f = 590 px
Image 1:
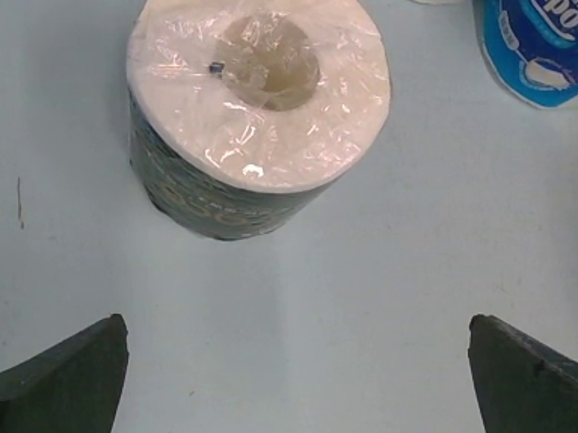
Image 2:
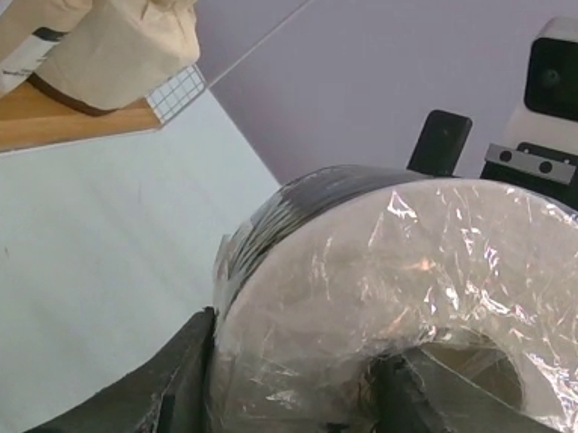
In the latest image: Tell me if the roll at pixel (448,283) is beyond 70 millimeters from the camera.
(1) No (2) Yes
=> 2
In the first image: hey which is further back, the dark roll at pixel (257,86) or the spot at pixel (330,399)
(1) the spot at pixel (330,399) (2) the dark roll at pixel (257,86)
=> 1
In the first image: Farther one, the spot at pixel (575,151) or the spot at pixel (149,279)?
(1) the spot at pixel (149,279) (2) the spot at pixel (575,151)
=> 2
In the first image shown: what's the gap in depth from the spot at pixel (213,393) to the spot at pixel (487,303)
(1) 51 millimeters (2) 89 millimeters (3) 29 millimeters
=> 1
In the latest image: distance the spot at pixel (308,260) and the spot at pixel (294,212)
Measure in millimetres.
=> 18 millimeters
